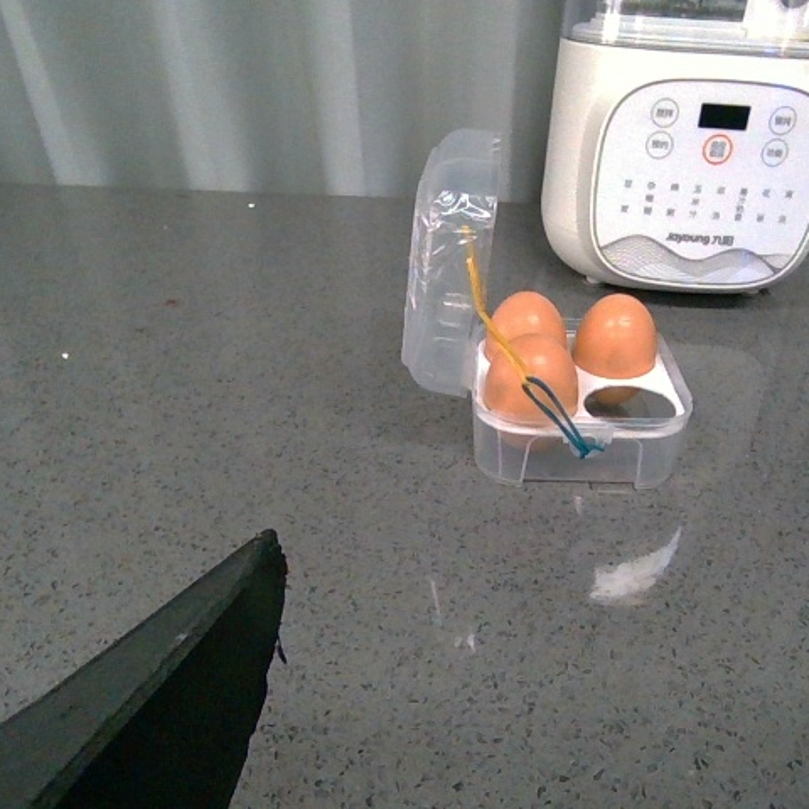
Q1. Can you tell me the distance from the gripper's fingers to the cream-white appliance at pixel (700, 142)?
[A] 3.0 inches
[B] 5.2 inches
[C] 9.0 inches
[D] 15.5 inches
A1. D

